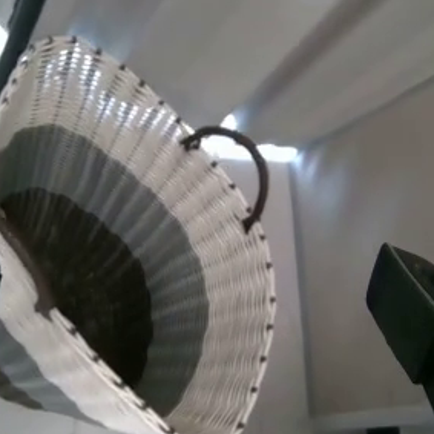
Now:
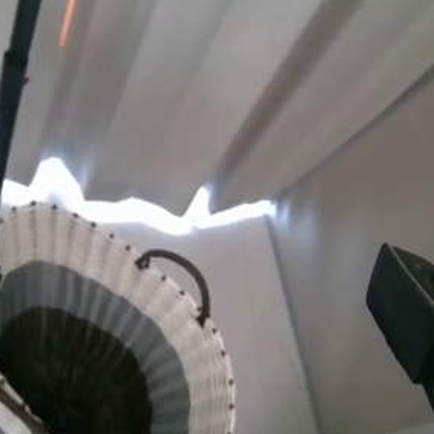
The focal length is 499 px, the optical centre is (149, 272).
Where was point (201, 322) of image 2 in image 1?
[247, 227]
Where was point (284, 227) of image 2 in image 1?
[307, 181]
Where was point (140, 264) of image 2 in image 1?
[188, 144]
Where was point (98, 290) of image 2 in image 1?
[122, 177]
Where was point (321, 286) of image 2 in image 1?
[339, 245]
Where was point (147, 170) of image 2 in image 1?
[182, 77]
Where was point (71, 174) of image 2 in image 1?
hidden
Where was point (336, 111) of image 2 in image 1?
[403, 52]
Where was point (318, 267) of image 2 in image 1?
[339, 225]
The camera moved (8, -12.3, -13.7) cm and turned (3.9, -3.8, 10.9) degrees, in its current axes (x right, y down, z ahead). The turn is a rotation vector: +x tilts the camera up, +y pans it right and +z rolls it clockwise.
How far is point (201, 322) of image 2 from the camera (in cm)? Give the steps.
Same point in image 1: (247, 227)
Lens distortion: small
Corrected for the turn = (247, 227) rotated by (-3.9, 3.8, -10.9) degrees = (274, 239)
Parallax in y = 239 - 322 = -83 px
Pixels from centre = 239 - 272 = -33 px
Depth = (focal length * move down - pixels from centre * move ahead) / parallax = (499 * (-12.3) - (-33) * (-13.7)) / (-83) = (-6137.7 - 452.1) / (-83) = -6589.8 / (-83) = 79.4 cm
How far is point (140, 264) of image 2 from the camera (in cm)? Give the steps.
Same point in image 1: (188, 144)
Lens distortion: small
Corrected for the turn = (188, 144) rotated by (-3.9, 3.8, -10.9) degrees = (199, 171)
Parallax in y = 171 - 264 = -93 px
Pixels from centre = 171 - 272 = -101 px
Depth = (focal length * move down - pixels from centre * move ahead) / parallax = (499 * (-12.3) - (-101) * (-13.7)) / (-93) = (-6137.7 - 1383.7) / (-93) = -7521.4 / (-93) = 80.9 cm
